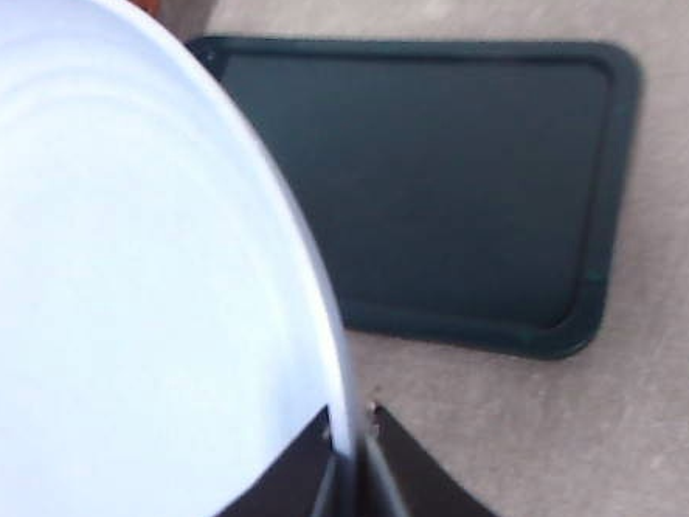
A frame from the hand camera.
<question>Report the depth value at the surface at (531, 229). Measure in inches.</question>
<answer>About 13.0 inches.</answer>
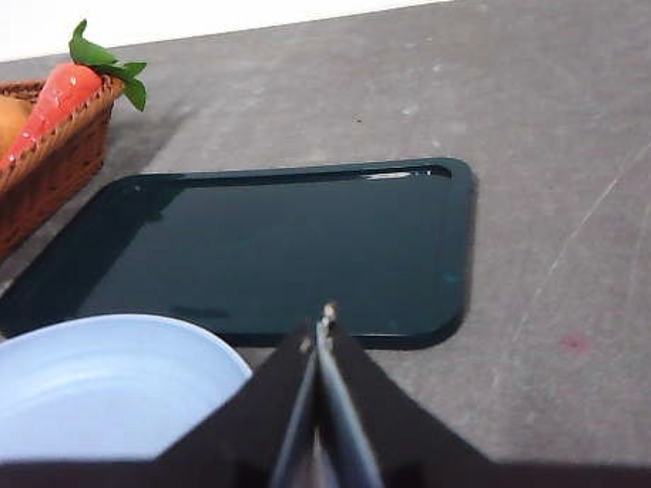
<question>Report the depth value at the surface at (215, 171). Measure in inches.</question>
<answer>About 18.7 inches.</answer>
